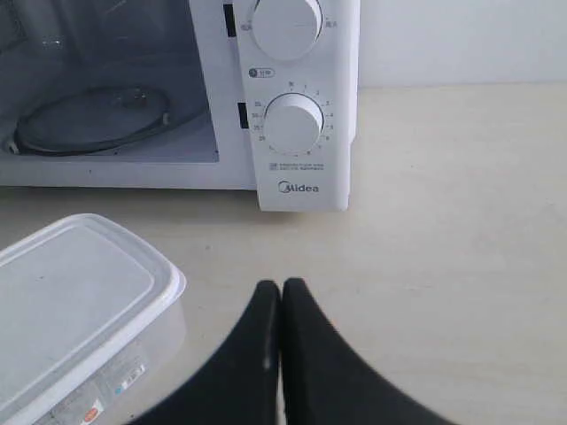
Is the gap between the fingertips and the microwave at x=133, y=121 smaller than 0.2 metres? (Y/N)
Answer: N
